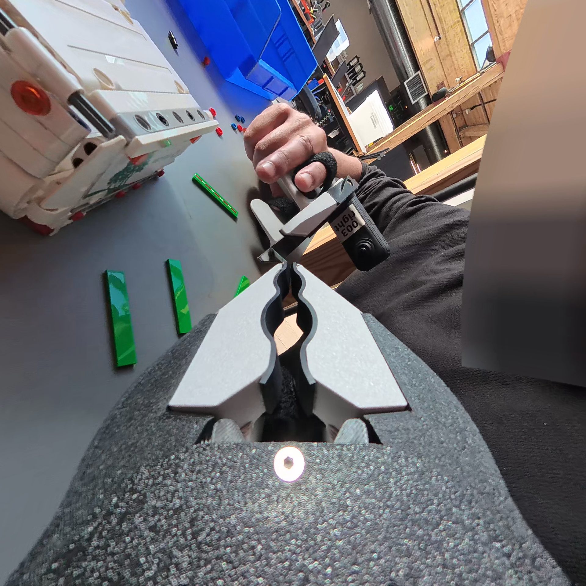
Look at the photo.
> Determine the distance from the blue bin @ (253,41) to point (228,333). Roughly is fine.
about 39 centimeters
> I need to know which of point (379,6) and the blue bin @ (253,41) is farther from the camera.
point (379,6)
> Which is nearer to the camera, would you say: point (228,333) or point (184,134)?
point (228,333)
> What's the spatial distance between point (54,281) and point (379,6)? Roughly is fine.
about 764 centimeters
> How much further from the lens than point (54,281) is point (476,51)? Roughly is fine.
about 443 centimeters
> what is distance of point (322,398) to the camera
Roughly is fine.
about 7 centimeters
> Let me know the depth of point (242,220). Roughly is fine.
about 24 centimeters
